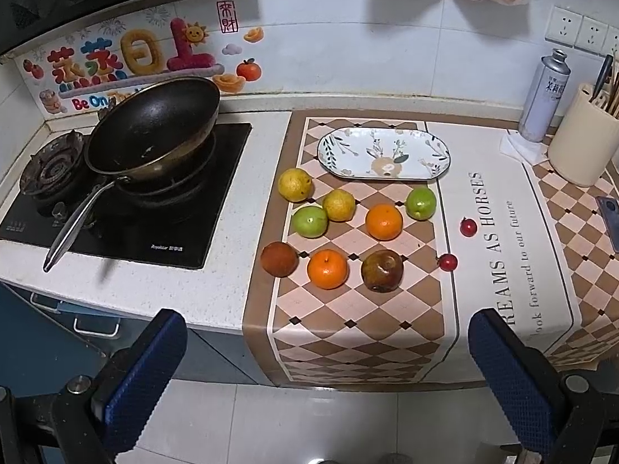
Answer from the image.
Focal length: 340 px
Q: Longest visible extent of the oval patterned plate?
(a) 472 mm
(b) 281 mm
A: b
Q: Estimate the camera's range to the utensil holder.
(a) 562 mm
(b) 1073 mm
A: a
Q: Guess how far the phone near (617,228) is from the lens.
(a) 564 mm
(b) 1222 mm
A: a
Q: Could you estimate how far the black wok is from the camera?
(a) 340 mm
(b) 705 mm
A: b
